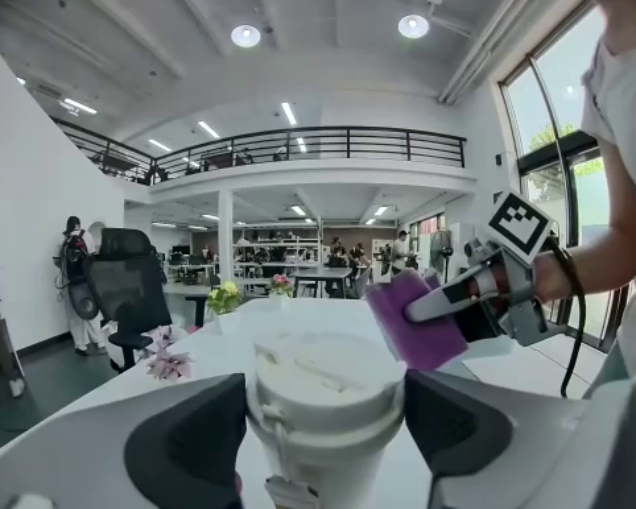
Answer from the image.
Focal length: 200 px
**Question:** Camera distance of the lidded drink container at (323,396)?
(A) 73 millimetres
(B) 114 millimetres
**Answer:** A

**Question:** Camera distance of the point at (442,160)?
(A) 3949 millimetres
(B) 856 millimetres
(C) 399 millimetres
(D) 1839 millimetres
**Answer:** A

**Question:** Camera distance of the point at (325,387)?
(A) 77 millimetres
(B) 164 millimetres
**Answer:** A

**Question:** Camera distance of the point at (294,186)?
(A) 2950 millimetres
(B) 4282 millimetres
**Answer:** B

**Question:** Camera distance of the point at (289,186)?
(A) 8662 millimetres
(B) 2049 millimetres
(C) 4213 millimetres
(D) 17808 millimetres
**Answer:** C

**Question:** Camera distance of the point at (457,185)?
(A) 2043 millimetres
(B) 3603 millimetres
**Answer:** B

